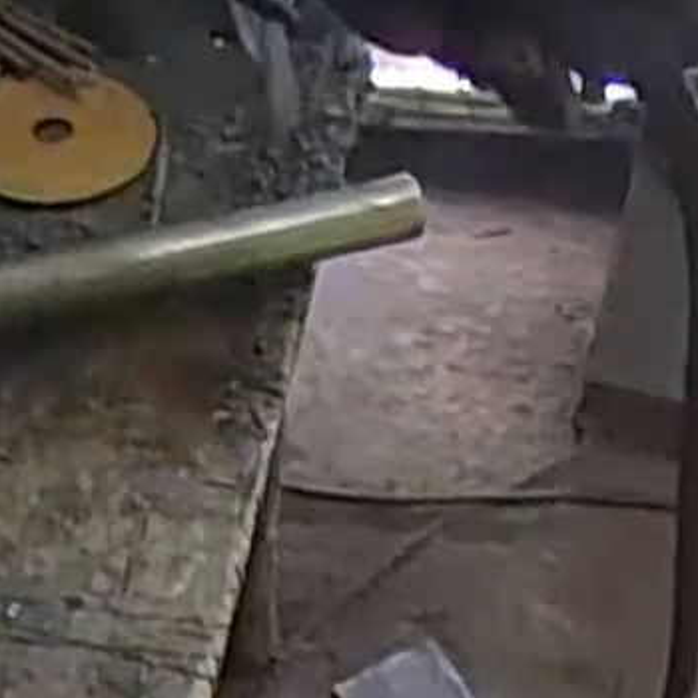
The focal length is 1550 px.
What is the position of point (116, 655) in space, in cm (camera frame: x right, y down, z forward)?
(-6.6, 8.6, 44.9)

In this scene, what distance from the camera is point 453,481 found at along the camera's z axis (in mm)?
1505

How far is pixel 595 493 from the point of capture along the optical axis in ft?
4.889

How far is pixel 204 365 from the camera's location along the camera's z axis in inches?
20.27

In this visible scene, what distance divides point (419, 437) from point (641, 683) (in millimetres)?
301

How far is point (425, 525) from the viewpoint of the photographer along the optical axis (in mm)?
1469

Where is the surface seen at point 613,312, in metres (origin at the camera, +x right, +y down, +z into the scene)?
(0.242, -0.035, 1.437)

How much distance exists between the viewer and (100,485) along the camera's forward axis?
48.4 cm

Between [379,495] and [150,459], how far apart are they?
1006 millimetres

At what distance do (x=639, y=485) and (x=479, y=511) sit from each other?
15.1cm

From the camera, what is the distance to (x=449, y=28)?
1.141 feet

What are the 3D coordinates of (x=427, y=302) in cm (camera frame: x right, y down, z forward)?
(8.1, -4.9, 160.7)

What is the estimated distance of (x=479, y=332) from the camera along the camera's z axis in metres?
1.593

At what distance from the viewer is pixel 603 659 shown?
1417 mm

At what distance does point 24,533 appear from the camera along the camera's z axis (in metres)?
0.474
